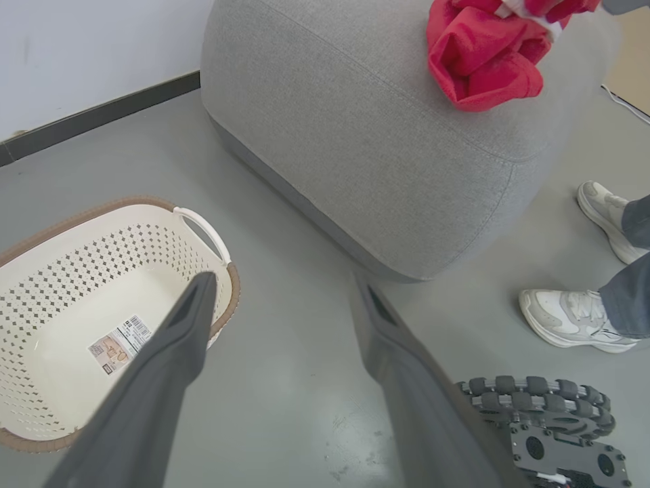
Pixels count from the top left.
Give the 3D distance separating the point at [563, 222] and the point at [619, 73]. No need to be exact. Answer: 95 cm
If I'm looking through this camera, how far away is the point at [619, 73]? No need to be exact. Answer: 137 cm
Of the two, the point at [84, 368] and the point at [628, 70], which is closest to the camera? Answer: the point at [84, 368]
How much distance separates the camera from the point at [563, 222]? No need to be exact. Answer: 91 cm
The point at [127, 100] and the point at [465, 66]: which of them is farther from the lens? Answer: the point at [127, 100]
